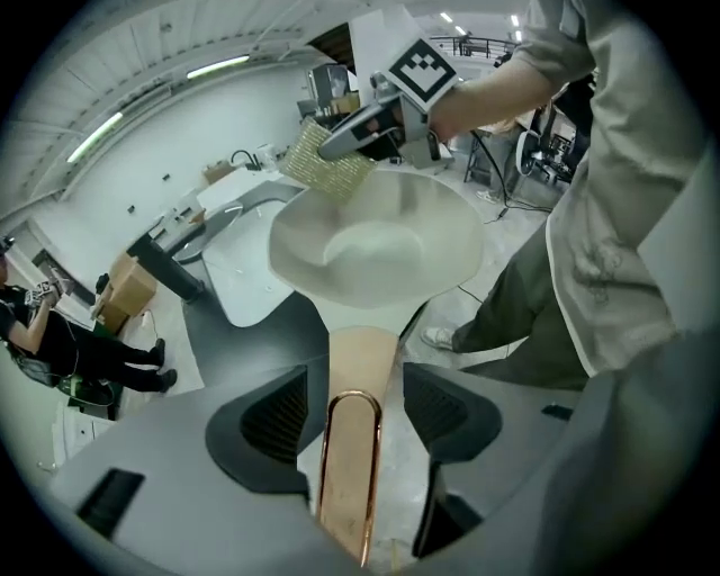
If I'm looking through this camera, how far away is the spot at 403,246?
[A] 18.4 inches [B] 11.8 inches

B

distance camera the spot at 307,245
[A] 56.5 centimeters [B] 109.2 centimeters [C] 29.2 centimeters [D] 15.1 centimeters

C

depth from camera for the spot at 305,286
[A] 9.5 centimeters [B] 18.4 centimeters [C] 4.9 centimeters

B

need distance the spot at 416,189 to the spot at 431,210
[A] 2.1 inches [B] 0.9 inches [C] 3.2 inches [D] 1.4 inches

A

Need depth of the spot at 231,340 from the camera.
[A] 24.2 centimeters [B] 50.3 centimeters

A

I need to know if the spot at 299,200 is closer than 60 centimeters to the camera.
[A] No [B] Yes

B

